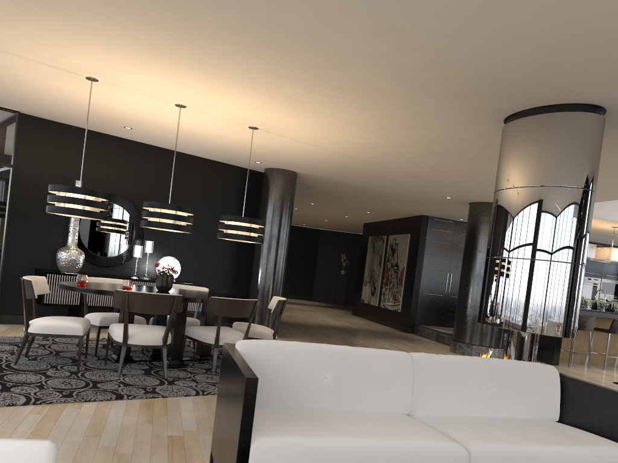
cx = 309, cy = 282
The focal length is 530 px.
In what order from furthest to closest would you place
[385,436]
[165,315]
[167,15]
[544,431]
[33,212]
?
1. [33,212]
2. [165,315]
3. [167,15]
4. [544,431]
5. [385,436]

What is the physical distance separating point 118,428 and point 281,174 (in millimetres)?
5776

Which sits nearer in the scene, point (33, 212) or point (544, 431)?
point (544, 431)

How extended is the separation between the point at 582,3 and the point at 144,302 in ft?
12.8

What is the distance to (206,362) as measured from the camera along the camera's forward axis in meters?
5.94

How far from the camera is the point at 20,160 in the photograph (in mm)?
6872

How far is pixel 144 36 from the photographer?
390 centimetres

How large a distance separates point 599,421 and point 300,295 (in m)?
17.3

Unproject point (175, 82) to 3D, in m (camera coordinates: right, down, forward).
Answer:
(-1.21, -1.83, 4.86)

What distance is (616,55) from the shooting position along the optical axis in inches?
130

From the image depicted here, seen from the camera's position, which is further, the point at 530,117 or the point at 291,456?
the point at 530,117

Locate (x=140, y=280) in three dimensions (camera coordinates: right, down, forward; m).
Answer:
(-2.32, -0.03, 7.37)

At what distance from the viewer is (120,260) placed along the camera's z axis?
25.4 ft

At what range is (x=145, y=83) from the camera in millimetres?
5005

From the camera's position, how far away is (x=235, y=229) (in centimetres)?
592

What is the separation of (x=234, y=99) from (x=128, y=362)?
2.83 metres

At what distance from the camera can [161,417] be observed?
12.6 feet

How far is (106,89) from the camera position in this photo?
5.35 metres

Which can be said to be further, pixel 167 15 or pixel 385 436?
pixel 167 15

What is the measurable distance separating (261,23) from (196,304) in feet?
16.6

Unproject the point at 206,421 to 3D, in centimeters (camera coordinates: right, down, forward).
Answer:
(-75, 101, 388)

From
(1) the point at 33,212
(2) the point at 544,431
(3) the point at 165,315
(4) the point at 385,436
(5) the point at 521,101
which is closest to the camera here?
(4) the point at 385,436

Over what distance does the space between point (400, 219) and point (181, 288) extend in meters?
7.92
